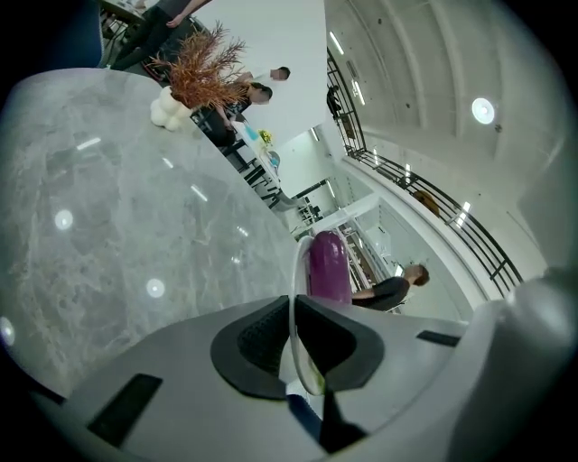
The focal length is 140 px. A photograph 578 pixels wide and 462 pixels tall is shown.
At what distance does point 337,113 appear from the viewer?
12.246ft

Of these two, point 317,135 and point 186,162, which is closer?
point 186,162

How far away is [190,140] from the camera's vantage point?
0.324 m

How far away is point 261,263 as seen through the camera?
40.6cm

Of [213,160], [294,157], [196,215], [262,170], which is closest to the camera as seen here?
[196,215]

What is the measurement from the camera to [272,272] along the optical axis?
1.435 feet

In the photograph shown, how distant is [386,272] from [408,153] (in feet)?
17.471

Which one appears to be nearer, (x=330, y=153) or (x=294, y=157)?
(x=330, y=153)

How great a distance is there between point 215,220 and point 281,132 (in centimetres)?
294.3

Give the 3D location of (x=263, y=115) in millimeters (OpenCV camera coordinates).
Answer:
(-545, -2251, 2169)

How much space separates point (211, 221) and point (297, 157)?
18.593 ft

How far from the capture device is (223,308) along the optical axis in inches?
8.42

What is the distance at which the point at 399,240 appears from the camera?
3135 mm

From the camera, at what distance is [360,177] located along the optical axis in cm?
351.0

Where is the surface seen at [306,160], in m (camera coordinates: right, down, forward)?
(0.635, -2.906, 5.265)

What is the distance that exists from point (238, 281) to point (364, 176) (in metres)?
4.175

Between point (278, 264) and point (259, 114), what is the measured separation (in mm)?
2951

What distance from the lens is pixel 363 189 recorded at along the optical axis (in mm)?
3680

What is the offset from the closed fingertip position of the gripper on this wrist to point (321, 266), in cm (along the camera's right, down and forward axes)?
(2.6, -1.2, 4.1)

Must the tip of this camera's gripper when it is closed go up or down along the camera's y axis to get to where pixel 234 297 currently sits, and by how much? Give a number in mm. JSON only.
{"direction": "down", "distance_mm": 84}

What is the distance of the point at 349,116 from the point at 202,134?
5.461m

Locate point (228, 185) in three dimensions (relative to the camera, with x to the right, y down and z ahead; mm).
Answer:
(-218, -155, 436)

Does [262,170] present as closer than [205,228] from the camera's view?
No

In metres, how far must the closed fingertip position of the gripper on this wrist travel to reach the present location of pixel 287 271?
0.455

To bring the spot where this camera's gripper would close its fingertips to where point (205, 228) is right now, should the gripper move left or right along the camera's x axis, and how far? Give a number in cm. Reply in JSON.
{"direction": "left", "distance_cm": 19.3}

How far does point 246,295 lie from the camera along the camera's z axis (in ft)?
0.926

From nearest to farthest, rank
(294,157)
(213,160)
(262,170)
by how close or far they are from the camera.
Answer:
(213,160), (262,170), (294,157)
